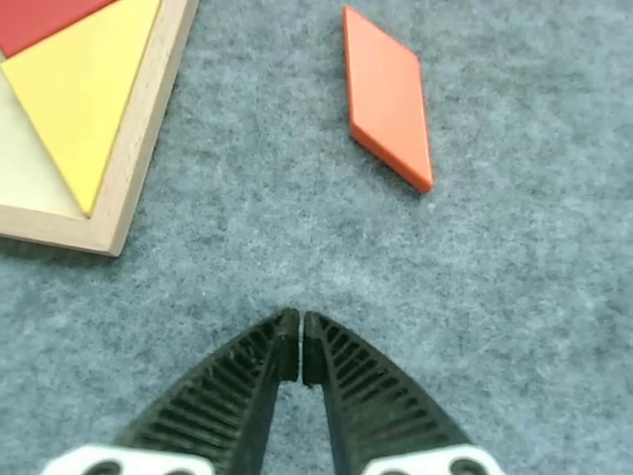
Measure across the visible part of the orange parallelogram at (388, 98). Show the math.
True size ≈ 2.6 cm
Endpoints: (349, 103), (423, 95)
Size in pixels = sqrt((423 - 349)^2 + (103 - 95)^2) = 74 px
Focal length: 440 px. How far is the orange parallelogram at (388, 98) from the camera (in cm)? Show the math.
Depth = focal length * true size / size in pixels = 440 * 2.6 / 74 = 15.5 cm
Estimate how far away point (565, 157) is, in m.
0.156
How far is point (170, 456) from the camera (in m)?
0.075
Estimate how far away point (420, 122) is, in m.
0.152
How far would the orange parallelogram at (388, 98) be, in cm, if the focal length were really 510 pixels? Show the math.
Depth = focal length * true size / size in pixels = 510 * 2.6 / 74 = 17.9 cm
